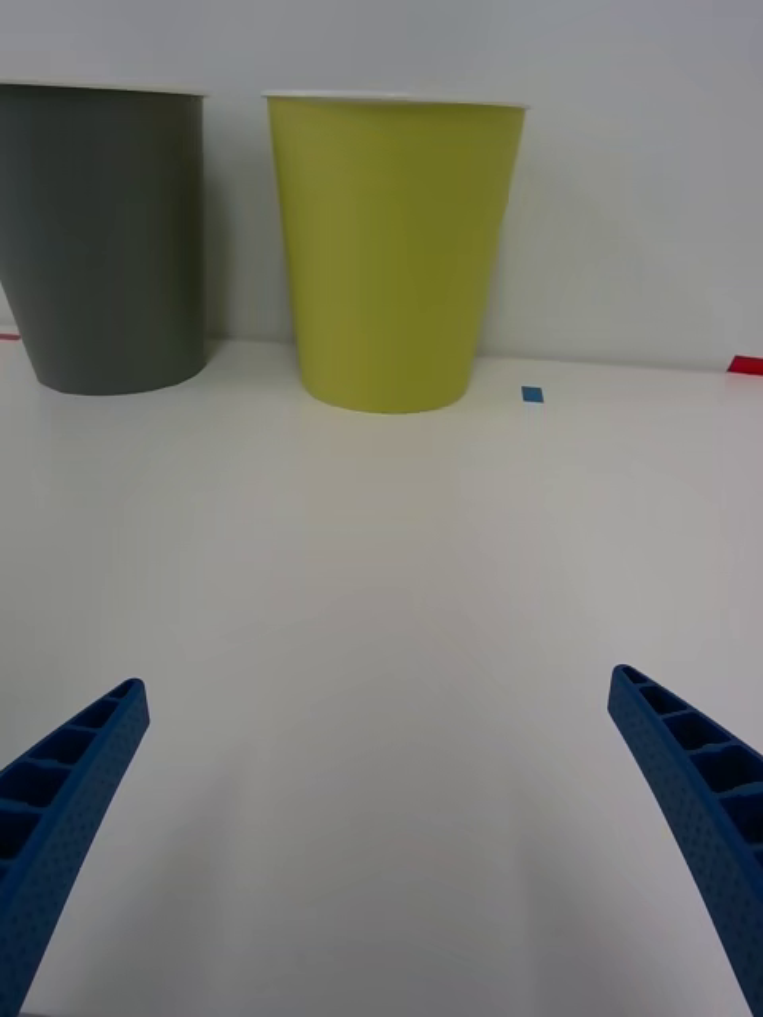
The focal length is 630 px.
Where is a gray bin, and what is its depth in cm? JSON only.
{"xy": [102, 224], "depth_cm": 47.5}
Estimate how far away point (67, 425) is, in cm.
49.9
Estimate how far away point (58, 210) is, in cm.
46.1
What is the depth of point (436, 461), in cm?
47.1
